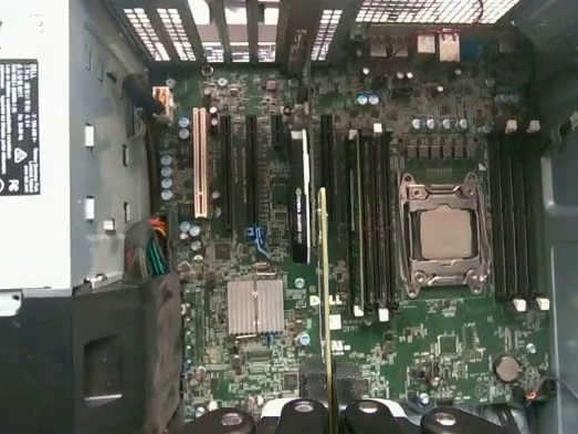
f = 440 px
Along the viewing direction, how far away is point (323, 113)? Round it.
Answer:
0.36 m, roughly.
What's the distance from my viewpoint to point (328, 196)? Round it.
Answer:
About 0.35 m.
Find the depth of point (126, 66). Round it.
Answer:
Roughly 0.30 m.
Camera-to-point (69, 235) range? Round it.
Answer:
Close to 0.21 m.
